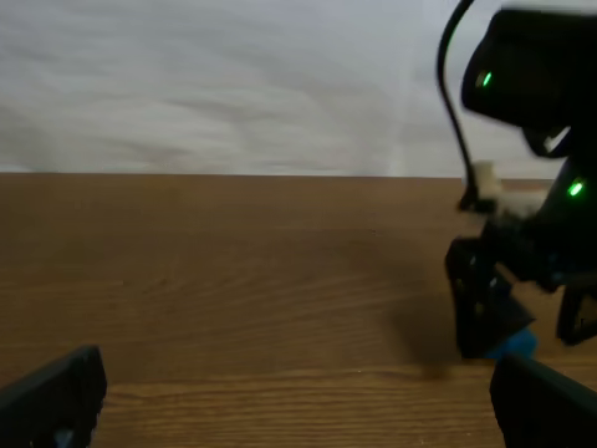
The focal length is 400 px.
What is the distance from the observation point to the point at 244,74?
565mm

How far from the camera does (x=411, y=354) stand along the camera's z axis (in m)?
0.34

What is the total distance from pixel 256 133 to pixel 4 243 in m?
0.35

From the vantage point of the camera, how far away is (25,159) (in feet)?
1.90

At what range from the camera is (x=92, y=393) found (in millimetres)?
93

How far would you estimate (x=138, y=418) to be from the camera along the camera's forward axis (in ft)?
0.87

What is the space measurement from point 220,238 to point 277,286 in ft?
0.36

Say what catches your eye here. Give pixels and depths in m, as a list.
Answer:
- white wall [153,75]: 0.550 m

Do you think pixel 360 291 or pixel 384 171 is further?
pixel 384 171

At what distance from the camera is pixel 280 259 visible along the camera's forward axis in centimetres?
44.2

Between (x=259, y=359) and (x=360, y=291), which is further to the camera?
(x=360, y=291)

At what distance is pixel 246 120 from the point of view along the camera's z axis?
23.57 inches

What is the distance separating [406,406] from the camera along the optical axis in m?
0.29

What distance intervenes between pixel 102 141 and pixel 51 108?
0.07 metres

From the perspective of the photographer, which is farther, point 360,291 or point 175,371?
point 360,291

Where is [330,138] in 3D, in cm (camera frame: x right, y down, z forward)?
(4.9, -13.3, 63.1)

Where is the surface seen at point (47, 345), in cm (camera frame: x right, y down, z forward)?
(-19.8, 9.6, 31.3)

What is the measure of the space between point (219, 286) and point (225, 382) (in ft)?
0.37
